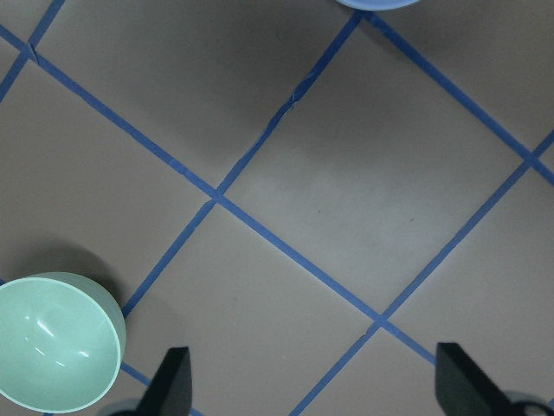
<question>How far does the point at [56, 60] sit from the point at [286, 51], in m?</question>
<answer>0.232</answer>
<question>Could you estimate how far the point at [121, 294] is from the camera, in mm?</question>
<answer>456</answer>
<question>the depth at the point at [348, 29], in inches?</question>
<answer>15.6</answer>
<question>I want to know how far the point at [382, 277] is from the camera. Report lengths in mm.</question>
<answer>451</answer>
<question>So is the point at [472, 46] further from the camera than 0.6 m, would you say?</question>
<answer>no</answer>
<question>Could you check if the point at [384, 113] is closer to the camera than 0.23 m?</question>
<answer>no</answer>
